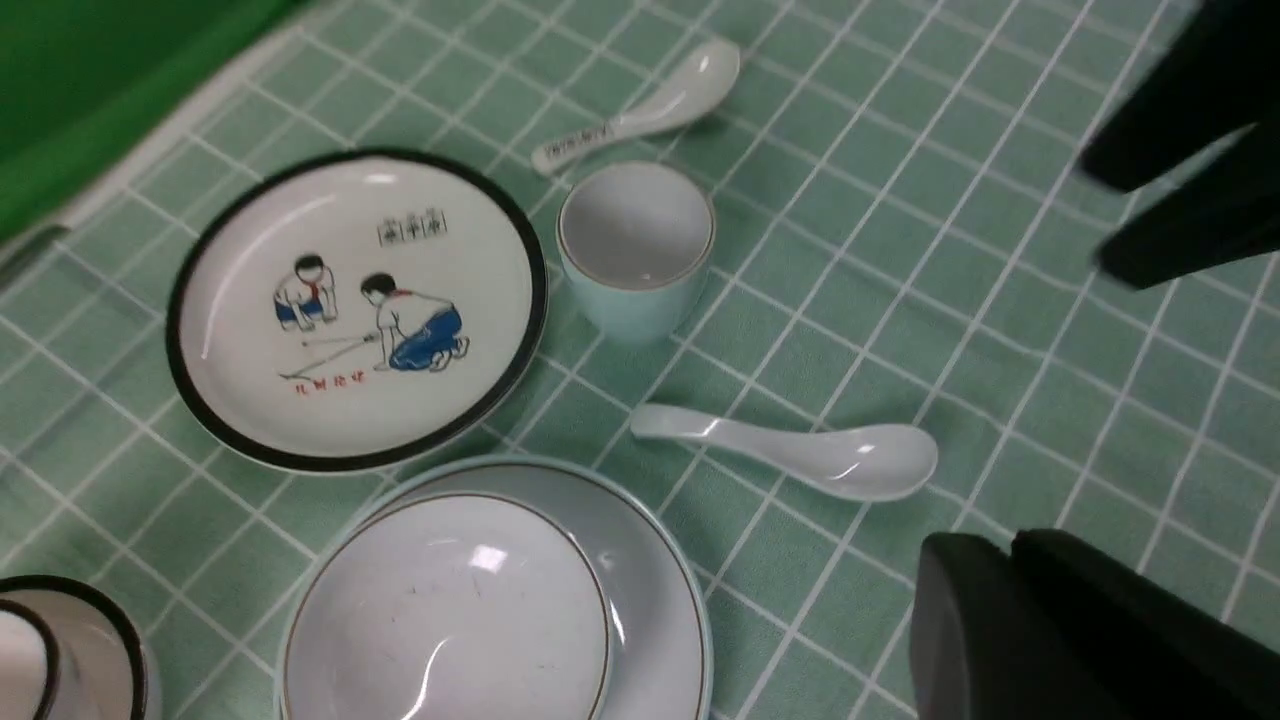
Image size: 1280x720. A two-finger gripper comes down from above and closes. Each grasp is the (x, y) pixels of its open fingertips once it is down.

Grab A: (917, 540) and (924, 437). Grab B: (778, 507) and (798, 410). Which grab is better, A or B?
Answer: B

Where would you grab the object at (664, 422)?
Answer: [[772, 499], [778, 416]]

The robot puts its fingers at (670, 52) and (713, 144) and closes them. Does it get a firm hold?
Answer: Yes

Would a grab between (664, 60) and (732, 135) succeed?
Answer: Yes

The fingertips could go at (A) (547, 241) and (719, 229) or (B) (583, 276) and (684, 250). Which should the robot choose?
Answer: A

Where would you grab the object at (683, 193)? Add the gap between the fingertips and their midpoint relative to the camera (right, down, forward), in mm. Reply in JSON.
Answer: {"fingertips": [[545, 261], [727, 260]], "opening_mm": 90, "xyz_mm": [-3, -54, 445]}

